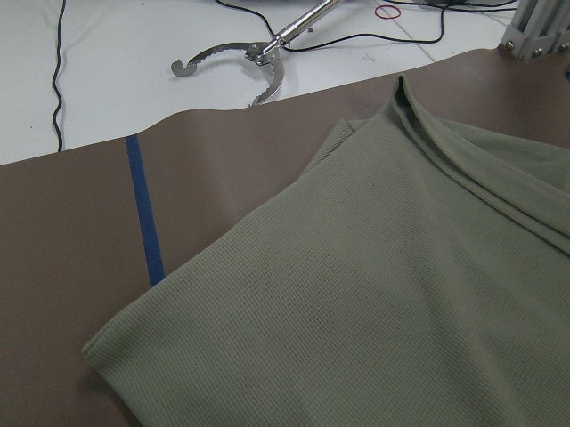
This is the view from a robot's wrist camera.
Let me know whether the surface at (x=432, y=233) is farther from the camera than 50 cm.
no
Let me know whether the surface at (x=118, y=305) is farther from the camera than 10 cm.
yes
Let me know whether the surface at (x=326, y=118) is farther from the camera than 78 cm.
no
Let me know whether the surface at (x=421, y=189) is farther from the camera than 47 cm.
no
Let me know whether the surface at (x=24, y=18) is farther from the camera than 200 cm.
no
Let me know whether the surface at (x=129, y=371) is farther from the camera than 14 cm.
yes
